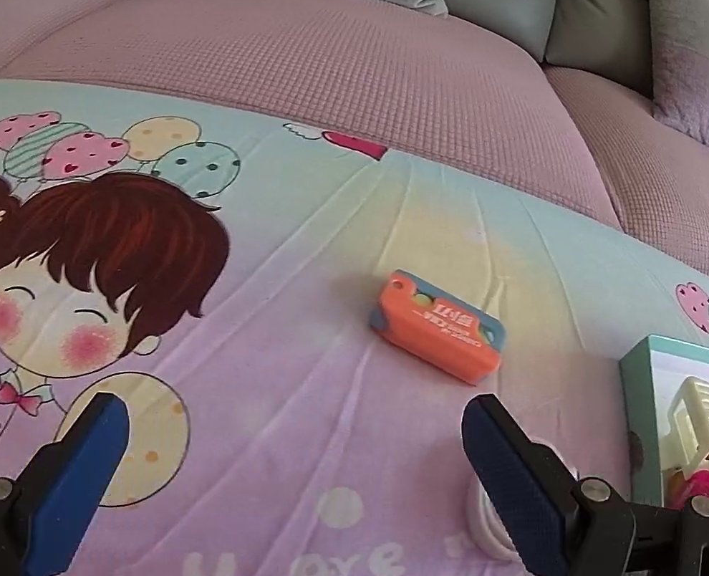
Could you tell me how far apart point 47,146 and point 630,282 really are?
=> Approximately 452 mm.
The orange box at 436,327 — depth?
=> I'd estimate 211 mm.
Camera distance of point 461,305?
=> Point 461,305 sits about 225 mm away.
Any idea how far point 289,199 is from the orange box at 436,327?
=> That's roughly 122 mm.
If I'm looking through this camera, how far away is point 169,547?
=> It's 141 mm away.
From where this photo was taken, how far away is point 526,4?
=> About 686 mm from the camera.
